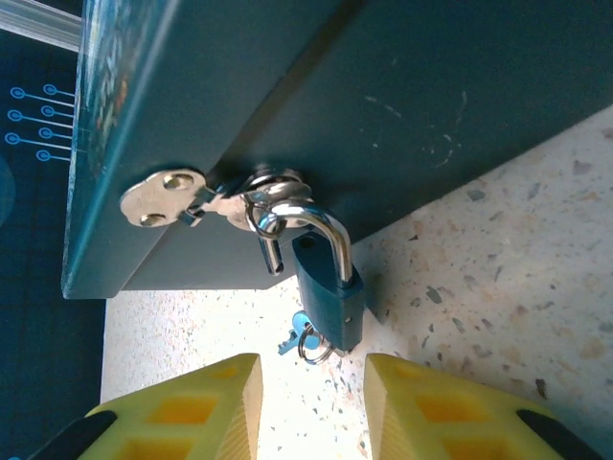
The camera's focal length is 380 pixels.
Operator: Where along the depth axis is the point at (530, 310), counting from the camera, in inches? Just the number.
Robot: 3.0
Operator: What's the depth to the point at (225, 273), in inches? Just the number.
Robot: 5.1
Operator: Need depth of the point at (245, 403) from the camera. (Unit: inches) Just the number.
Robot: 2.9
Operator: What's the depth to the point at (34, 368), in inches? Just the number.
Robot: 20.4
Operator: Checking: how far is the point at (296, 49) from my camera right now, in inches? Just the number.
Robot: 1.7
